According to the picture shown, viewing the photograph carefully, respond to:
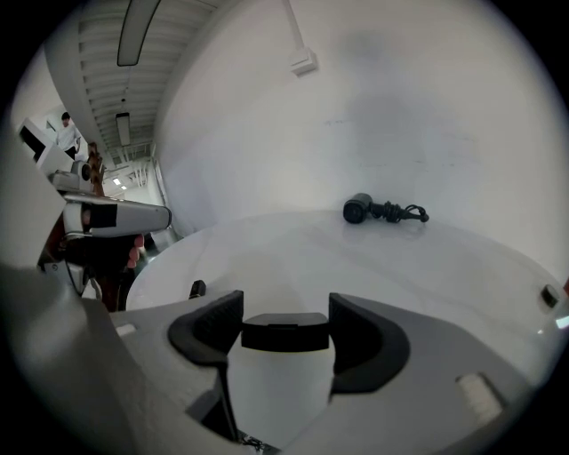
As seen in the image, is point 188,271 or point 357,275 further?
point 188,271

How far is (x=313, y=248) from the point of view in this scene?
0.949ft

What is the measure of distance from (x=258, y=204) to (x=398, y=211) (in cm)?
62.8

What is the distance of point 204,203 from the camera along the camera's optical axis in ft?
3.69

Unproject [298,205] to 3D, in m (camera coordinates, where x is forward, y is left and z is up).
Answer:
(0.578, -0.052, 0.097)

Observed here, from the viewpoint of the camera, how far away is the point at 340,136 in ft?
1.23

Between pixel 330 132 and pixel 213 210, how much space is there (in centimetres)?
103.4

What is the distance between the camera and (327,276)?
20.7 cm

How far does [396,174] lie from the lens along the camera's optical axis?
0.33 m

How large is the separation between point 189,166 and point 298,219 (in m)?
1.26

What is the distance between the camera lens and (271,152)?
0.54m

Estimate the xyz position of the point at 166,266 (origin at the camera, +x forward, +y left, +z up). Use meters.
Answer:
(0.286, 0.326, -0.104)

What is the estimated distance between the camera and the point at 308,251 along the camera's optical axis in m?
0.28

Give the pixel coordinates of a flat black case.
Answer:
[285, 334]

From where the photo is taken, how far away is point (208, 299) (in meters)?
0.08

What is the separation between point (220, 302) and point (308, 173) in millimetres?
507

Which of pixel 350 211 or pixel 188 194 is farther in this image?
pixel 188 194

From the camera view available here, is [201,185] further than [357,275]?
Yes
